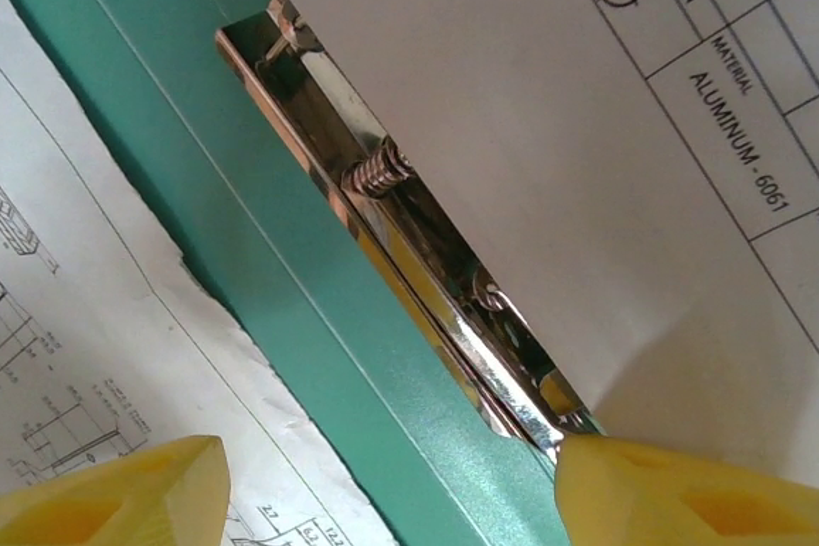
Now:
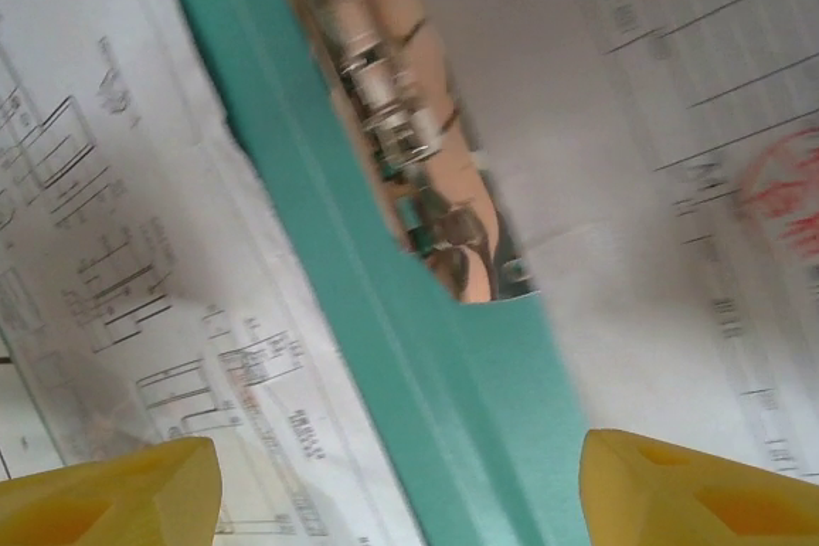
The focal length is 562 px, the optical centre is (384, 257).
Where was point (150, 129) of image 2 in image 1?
[77, 274]
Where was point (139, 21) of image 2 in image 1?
[28, 135]
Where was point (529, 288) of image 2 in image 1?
hidden
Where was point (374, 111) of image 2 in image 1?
moved
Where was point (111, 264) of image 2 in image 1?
[63, 429]
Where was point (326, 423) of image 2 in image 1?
out of view
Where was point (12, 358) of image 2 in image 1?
out of view
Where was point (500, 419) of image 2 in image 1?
out of view
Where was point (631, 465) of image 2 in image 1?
on the gripper
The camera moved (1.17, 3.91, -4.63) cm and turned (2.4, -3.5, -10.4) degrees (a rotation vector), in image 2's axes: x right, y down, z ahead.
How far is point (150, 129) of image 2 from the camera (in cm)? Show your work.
Same point in image 1: (77, 274)
Lens distortion: small
With the camera's turn undone = (77, 274) rotated by (-2.4, 3.5, 10.4) degrees = (120, 246)
Parallax in y = 246 - 129 = 117 px
Pixels from centre = 246 - 257 = -11 px
Depth = (focal length * move down - pixels from centre * move ahead) / parallax = (562 * 3.91 - (-11) * (-4.63)) / 117 = (2197.42 - 50.93) / 117 = 2146.49 / 117 = 18.3 cm
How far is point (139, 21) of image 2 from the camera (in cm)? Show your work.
Same point in image 1: (28, 135)
Lens distortion: small
With the camera's turn undone = (28, 135) rotated by (-2.4, 3.5, 10.4) degrees = (102, 107)
Parallax in y = 107 - 21 = 86 px
Pixels from centre = 107 - 257 = -150 px
Depth = (focal length * move down - pixels from centre * move ahead) / parallax = (562 * 3.91 - (-150) * (-4.63)) / 86 = (2197.42 - 694.5) / 86 = 1502.92 / 86 = 17.5 cm
